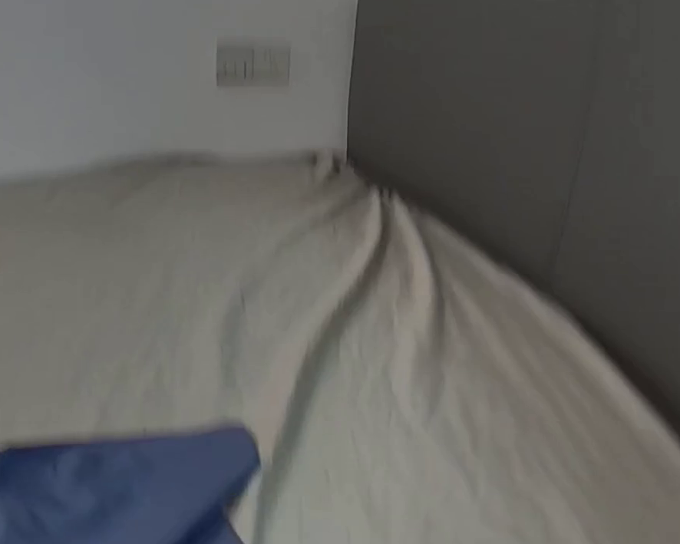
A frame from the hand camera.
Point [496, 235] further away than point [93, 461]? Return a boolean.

true

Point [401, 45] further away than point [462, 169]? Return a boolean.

true

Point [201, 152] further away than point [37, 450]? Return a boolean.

true

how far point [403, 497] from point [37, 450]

About 25.1 cm.

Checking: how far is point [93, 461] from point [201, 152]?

94.9 cm

